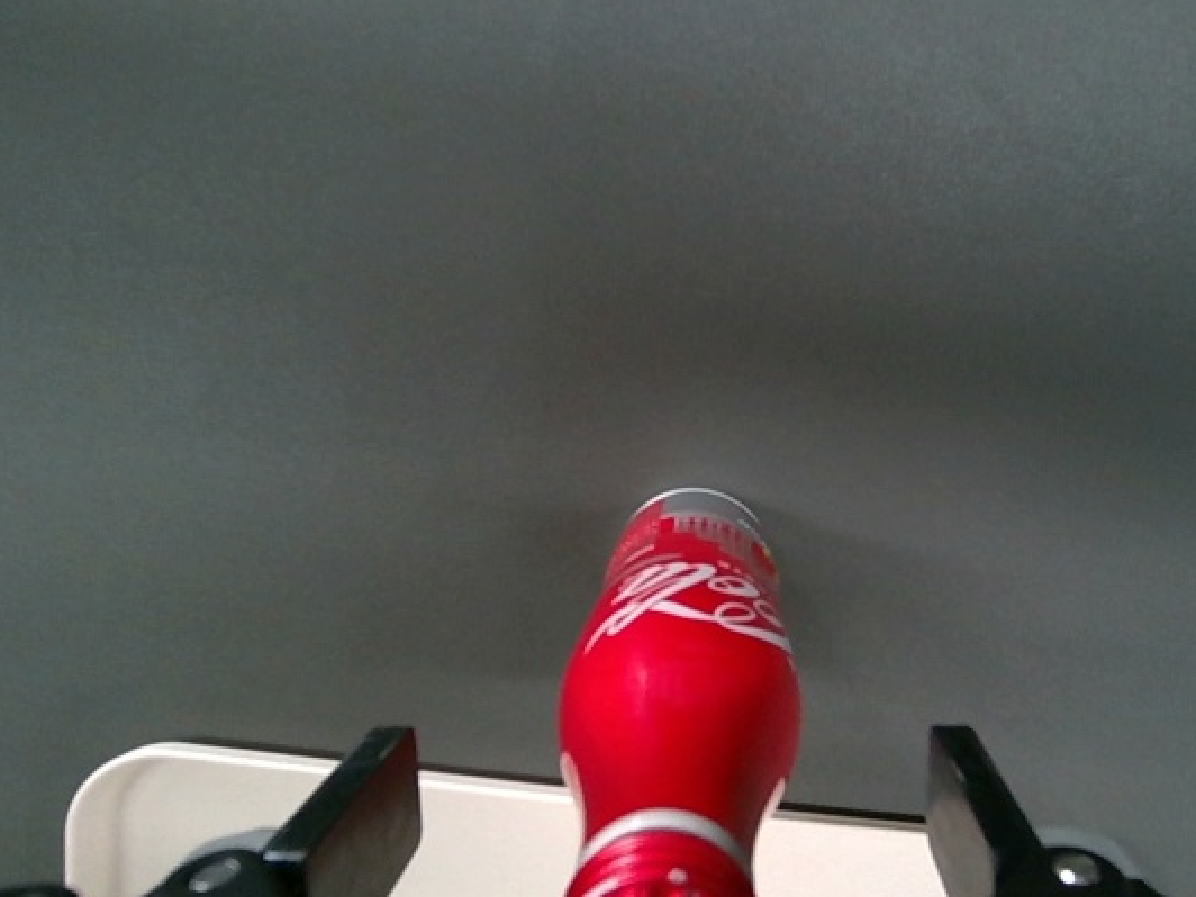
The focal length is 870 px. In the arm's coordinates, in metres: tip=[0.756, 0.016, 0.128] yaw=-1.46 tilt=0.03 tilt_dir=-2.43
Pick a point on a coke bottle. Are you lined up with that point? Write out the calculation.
Coke bottle: pixel (677, 691)
Where the gripper would land: (663, 741)
Gap right in the picture ≈ 0.003 m
Gap up in the picture ≈ 0.011 m
Picture right, in the arm's axes = (cos(yaw), sin(yaw)) = (cos(-1.46), sin(-1.46)) = (0.111, -0.994)
Picture up, in the arm's axes = (-sin(yaw), cos(yaw)) = (0.994, 0.111)
Move = gap right · picture right + gap up · picture up = 0.003 · (0.111, -0.994) + 0.011 · (0.994, 0.111) = (0.011, -0.002) m
Goal = tip + move = (0.756, 0.016) + (0.011, -0.002) = (0.767, 0.014) m
Length of the move = √(0.011² + (-0.002)²) = 0.011 m
Lined up (within 0.02 m)? 0.011 < 0.02, so yes
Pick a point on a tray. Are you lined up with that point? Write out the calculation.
Tray: pixel (486, 857)
Where the gripper would land: (663, 741)
Gap right in the picture ≈ -0.070 m
Gap up in the picture ≈ -0.109 m
Picture right, in the arm's axes = (cos(yaw), sin(yaw)) = (cos(-1.46), sin(-1.46)) = (0.111, -0.994)
Picture up, in the arm's axes = (-sin(yaw), cos(yaw)) = (0.994, 0.111)
Move = gap right · picture right + gap up · picture up = -0.070 · (0.111, -0.994) + (-0.109) · (0.994, 0.111) = (-0.116, 0.057) m
Goal = tip + move = (0.756, 0.016) + (-0.116, 0.057) = (0.640, 0.073) m
Length of the move = √((-0.116)² + 0.057²) = 0.129 m
Lined up (within 0.02 m)? 0.129 ≥ 0.02, so no
